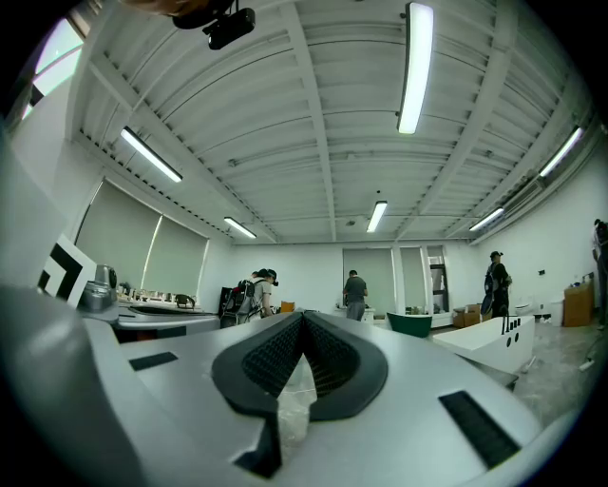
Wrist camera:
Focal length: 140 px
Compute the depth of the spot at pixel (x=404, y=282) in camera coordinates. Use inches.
145.4 in.
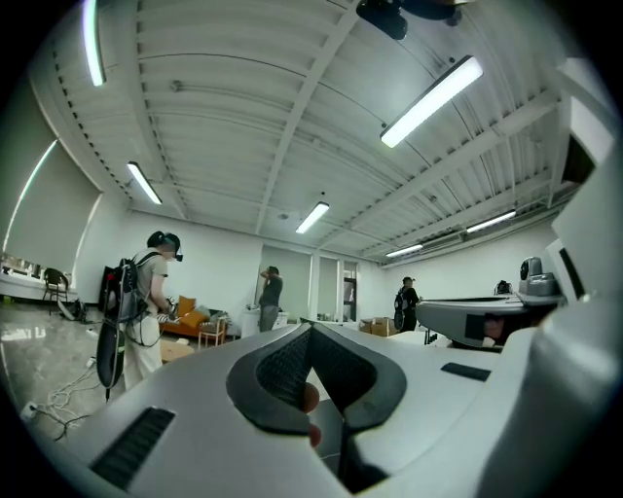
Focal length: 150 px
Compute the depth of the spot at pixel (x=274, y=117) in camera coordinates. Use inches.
48.4 in.
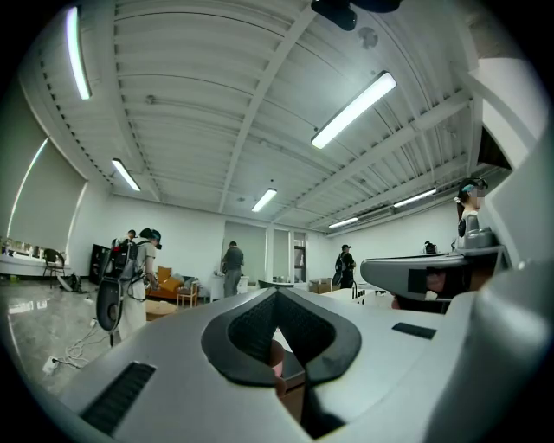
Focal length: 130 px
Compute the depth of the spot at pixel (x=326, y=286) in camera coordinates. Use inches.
159.9 in.
